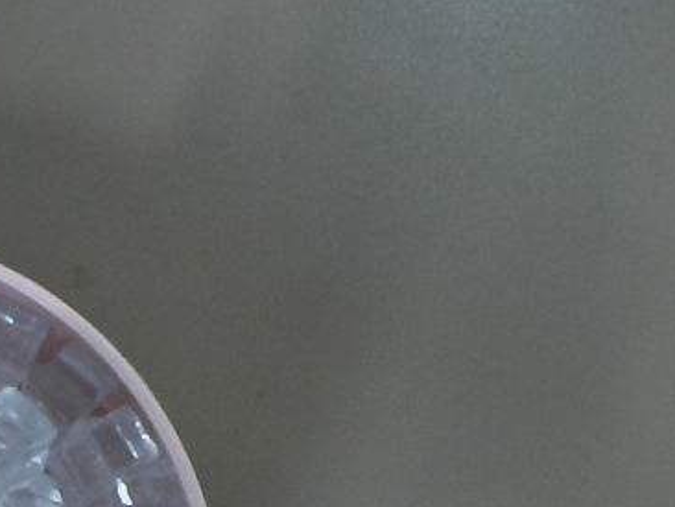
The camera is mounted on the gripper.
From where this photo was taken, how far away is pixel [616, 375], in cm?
31.9 cm
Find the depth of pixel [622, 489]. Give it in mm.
317 mm
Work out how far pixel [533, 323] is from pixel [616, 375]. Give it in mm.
35 mm
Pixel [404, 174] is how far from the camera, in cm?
31.6 cm
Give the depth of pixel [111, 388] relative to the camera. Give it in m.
0.260 m
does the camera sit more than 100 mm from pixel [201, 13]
yes
